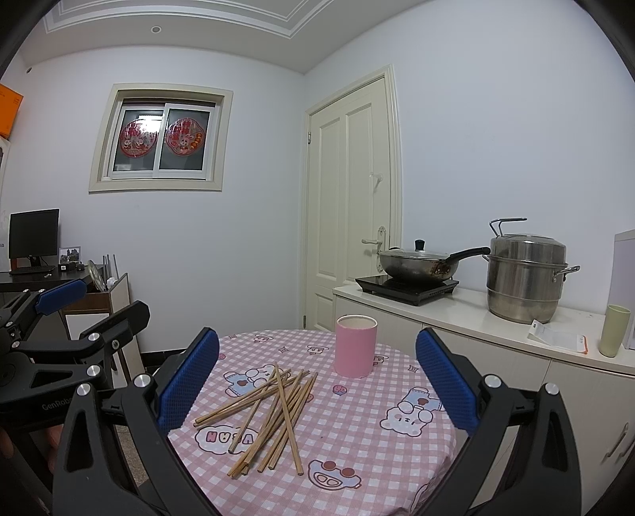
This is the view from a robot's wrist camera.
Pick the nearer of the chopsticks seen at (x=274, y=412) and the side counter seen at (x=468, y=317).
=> That's the chopsticks.
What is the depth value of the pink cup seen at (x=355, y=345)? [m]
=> Around 0.425 m.
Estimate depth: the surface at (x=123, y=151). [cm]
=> Close to 125.2 cm.
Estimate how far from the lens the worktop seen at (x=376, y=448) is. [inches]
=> 9.7 in, roughly.
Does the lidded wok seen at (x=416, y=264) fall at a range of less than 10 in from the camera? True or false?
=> False.
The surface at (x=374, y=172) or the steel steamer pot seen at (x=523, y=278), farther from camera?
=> Looks like the surface at (x=374, y=172).
